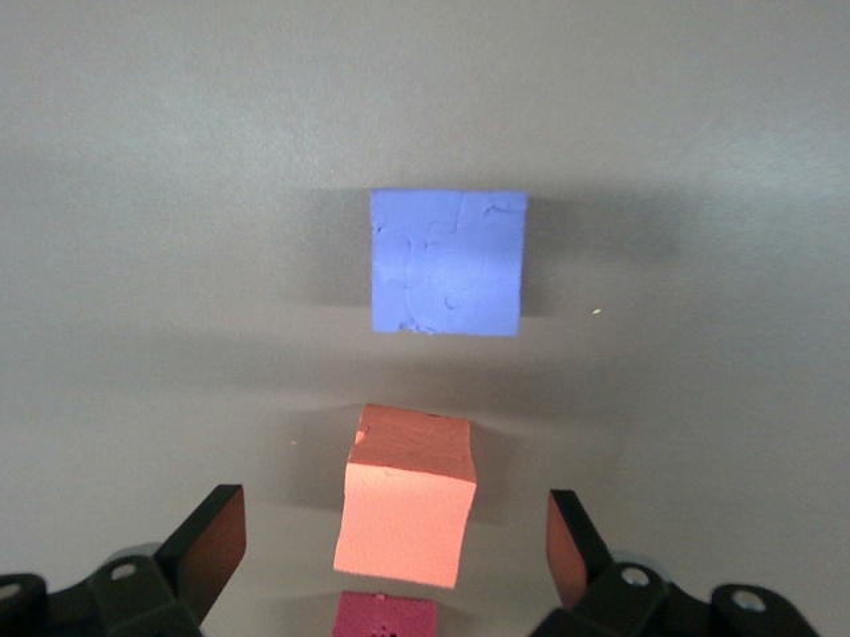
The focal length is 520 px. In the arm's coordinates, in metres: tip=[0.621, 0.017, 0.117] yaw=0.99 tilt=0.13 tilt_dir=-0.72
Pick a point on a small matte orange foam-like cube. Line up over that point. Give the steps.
Small matte orange foam-like cube: pixel (408, 471)
Spot straight below the gripper: (414, 387)
Offset right in the picture ~ -0.001 m
Offset up in the picture ~ -0.020 m
Picture right, in the arm's axes = (cos(yaw), sin(yaw)) = (cos(0.99), sin(0.99)) = (0.549, 0.836)
Picture up, in the arm's axes = (-sin(yaw), cos(yaw)) = (-0.836, 0.549)
Move = offset right * picture right + offset up * picture up = -0.001 * (0.549, 0.836) + (-0.020) * (-0.836, 0.549) = (0.016, -0.012) m
New position = tip + move = (0.621, 0.017) + (0.016, -0.012) = (0.637, 0.005) m
Distance to move = sqrt(0.016**2 + (-0.012)**2) = 0.02000 m
Lined up to begin with (within 0.02 m)? 0.02000 >= 0.02, so no
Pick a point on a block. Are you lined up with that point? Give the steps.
Block: pixel (446, 246)
Spot straight below the gripper: (414, 387)
Offset right in the picture ~ 0.018 m
Offset up in the picture ~ 0.081 m
Picture right, in the arm's axes = (cos(yaw), sin(yaw)) = (cos(0.99), sin(0.99)) = (0.549, 0.836)
Picture up, in the arm's axes = (-sin(yaw), cos(yaw)) = (-0.836, 0.549)
Move = offset right * picture right + offset up * picture up = 0.018 * (0.549, 0.836) + 0.081 * (-0.836, 0.549) = (-0.058, 0.060) m
New position = tip + move = (0.621, 0.017) + (-0.058, 0.060) = (0.563, 0.077) m
Distance to move = sqrt((-0.058)**2 + 0.060**2) = 0.083 m
Lined up (within 0.02 m)? 0.083 >= 0.02, so no
